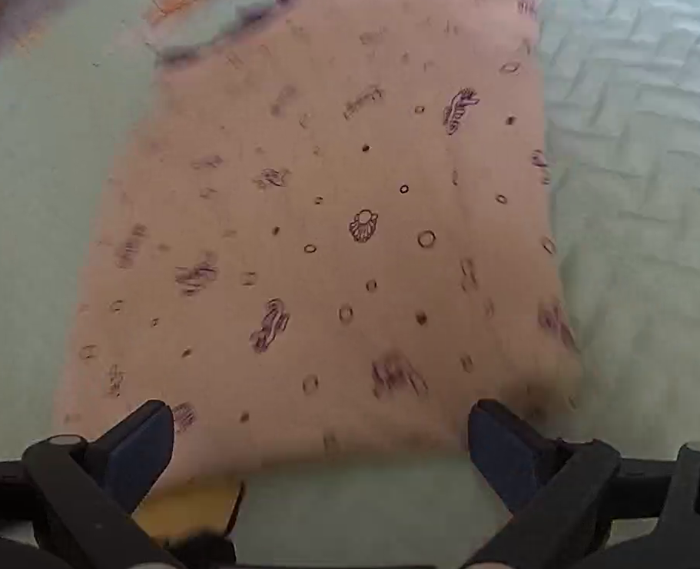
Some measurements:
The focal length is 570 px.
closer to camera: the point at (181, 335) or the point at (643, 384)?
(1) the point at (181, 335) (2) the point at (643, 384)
2
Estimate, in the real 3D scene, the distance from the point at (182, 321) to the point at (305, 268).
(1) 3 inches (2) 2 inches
2
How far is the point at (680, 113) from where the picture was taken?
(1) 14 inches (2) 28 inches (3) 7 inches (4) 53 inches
3
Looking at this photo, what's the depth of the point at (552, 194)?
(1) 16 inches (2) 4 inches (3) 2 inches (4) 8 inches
4
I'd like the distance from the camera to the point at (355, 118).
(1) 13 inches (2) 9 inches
2
